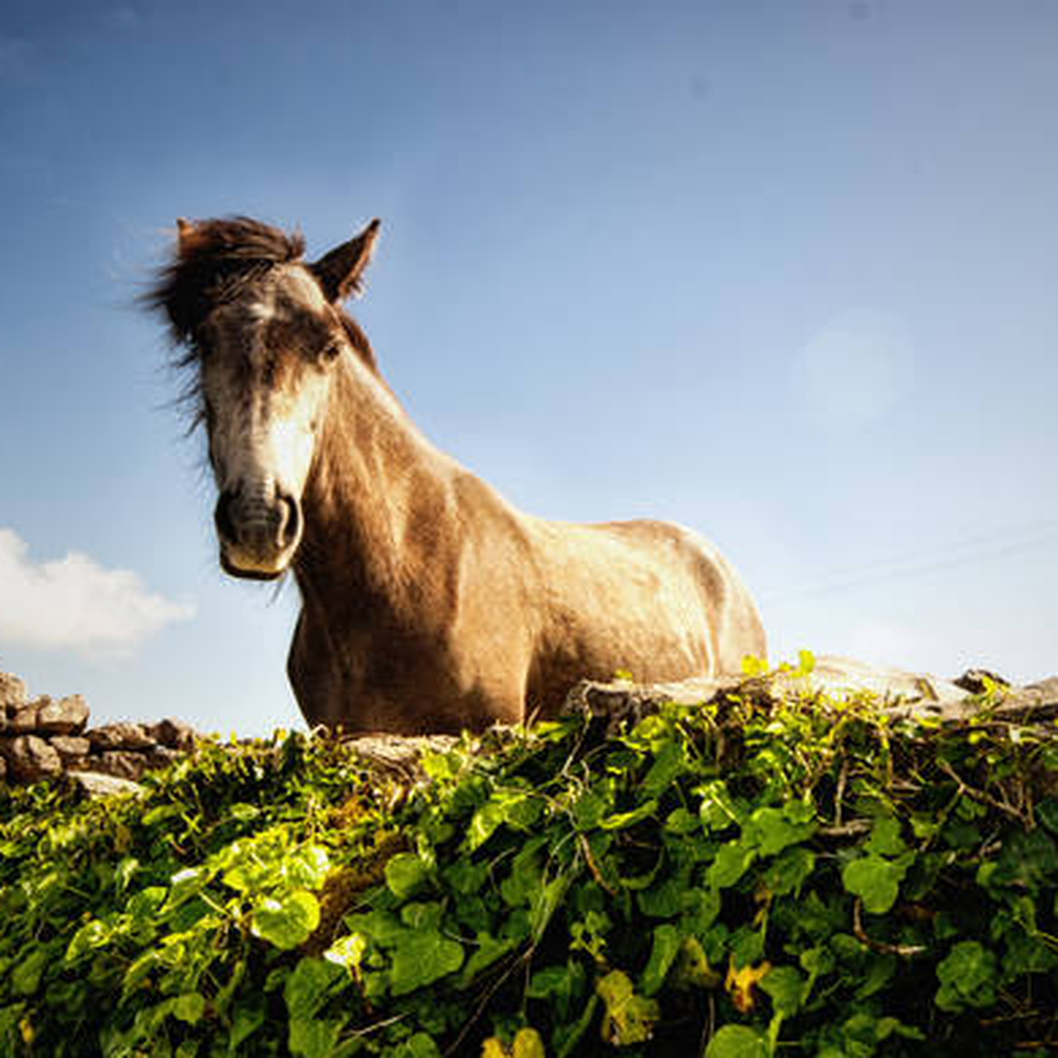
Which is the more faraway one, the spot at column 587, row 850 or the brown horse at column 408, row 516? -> brown horse at column 408, row 516
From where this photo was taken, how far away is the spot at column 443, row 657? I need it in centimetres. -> 166.1
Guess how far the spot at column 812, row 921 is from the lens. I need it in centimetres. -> 72.3
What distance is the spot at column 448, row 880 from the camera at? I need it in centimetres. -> 79.8
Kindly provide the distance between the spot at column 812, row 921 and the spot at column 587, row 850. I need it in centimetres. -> 18.2
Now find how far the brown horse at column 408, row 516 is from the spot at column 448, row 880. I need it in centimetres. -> 103.3
